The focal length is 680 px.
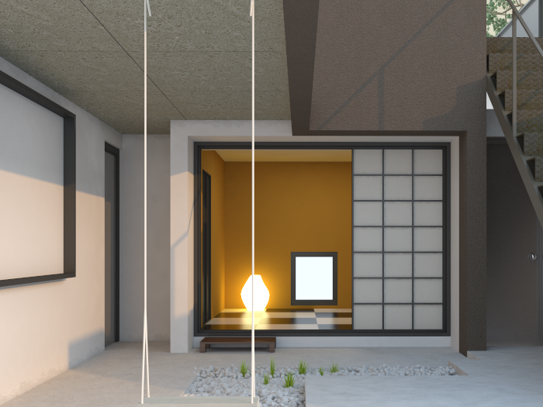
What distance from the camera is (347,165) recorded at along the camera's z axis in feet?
31.6

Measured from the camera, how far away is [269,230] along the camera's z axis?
31.5ft

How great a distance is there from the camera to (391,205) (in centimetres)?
688

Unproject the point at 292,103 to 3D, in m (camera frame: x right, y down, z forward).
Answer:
(0.15, -0.73, 5.05)

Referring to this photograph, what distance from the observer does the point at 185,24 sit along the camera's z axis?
3.77m

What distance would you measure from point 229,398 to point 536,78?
444cm

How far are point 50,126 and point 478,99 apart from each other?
362cm

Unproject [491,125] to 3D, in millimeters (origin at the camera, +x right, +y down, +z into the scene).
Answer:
(2076, -739, 6421)

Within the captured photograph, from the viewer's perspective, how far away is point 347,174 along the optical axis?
31.6 feet

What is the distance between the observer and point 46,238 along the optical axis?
512 cm

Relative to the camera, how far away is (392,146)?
6.84 m

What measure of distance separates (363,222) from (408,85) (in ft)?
4.83

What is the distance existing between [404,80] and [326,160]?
337 cm

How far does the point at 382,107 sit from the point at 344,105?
1.10 feet

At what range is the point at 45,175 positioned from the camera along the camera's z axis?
511 cm

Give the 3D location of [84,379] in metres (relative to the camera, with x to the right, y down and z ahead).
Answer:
(-1.40, 1.32, 5.14)

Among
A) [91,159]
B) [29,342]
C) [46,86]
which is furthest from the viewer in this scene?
[91,159]

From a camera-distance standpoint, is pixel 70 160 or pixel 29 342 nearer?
pixel 29 342

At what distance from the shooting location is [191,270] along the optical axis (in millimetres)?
6708

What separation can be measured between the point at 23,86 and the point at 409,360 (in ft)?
12.3

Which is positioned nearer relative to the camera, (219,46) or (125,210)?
(219,46)

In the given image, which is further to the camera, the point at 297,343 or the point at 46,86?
the point at 297,343

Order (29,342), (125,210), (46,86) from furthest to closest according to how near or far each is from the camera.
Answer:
1. (125,210)
2. (46,86)
3. (29,342)
